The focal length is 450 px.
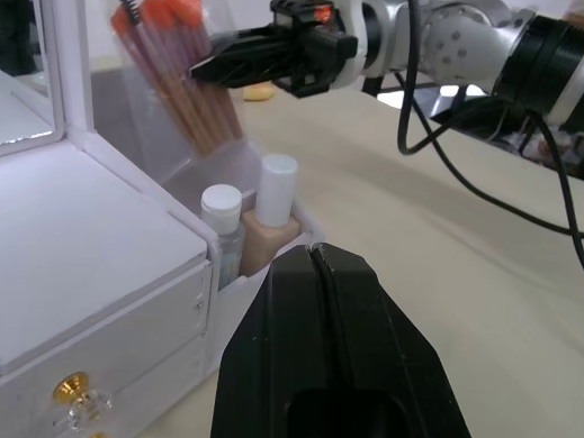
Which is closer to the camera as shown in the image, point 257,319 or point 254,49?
point 257,319

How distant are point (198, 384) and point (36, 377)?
5.25 inches

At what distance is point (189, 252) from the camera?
0.207 m

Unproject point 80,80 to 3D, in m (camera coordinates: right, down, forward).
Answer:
(-0.114, -0.075, 0.231)

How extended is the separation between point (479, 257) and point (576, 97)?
196mm

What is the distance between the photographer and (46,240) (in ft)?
0.642

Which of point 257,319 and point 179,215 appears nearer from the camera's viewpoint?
point 257,319

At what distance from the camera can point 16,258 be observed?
0.184m

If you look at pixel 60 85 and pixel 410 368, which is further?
pixel 60 85

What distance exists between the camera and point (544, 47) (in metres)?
0.288

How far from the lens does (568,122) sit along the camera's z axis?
0.987 feet

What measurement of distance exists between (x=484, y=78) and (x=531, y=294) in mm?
216

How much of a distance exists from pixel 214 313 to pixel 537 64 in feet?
0.840

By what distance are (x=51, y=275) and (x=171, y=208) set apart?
0.221ft

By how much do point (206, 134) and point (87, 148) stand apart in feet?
0.274

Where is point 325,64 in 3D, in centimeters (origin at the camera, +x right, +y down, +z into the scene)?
(2.1, -10.0, 28.8)

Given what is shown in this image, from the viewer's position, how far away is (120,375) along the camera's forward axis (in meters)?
0.190

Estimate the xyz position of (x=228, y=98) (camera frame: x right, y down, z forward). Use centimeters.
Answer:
(-4.3, -8.3, 30.0)

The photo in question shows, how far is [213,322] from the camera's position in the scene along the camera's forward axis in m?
0.242

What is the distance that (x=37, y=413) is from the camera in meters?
0.158

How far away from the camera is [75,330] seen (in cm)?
16.1

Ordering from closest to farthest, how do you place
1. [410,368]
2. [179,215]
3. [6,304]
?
[410,368] < [6,304] < [179,215]

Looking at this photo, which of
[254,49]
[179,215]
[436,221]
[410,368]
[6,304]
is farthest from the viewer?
[436,221]
